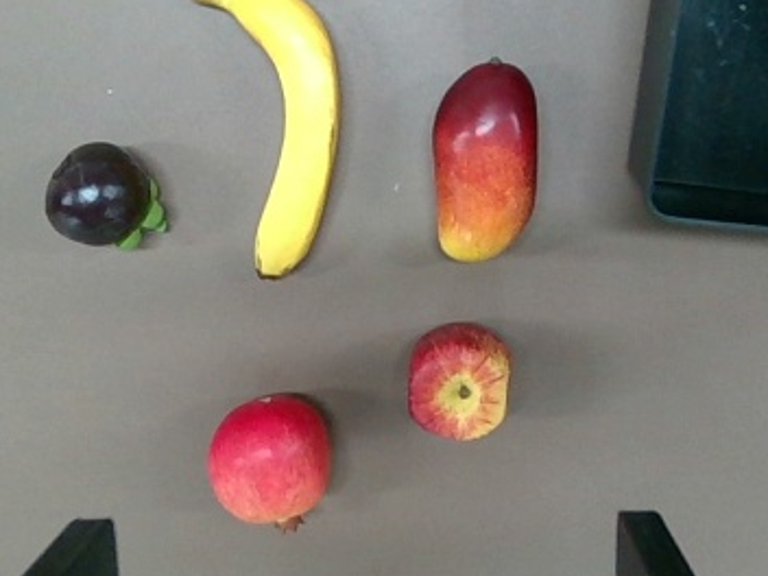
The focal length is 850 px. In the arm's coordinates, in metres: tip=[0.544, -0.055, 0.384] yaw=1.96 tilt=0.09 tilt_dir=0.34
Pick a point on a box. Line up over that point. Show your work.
Box: pixel (673, 9)
Going straight down, the gripper lands at: (412, 201)
Gap right in the image ~ 0.147 m
Gap up in the image ~ 0.115 m
Image right, in the arm's axes = (cos(yaw), sin(yaw)) = (cos(1.96), sin(1.96)) = (-0.379, 0.925)
Image up, in the arm's axes = (-sin(yaw), cos(yaw)) = (-0.925, -0.379)
Move = gap right * image right + gap up * image up = 0.147 * (-0.379, 0.925) + 0.115 * (-0.925, -0.379) = (-0.162, 0.092) m
Goal = tip + move = (0.544, -0.055) + (-0.162, 0.092) = (0.382, 0.037) m
Length of the move = sqrt((-0.162)**2 + 0.092**2) = 0.186 m
Lined up already (within 0.02 m)? 0.186 >= 0.02, so no
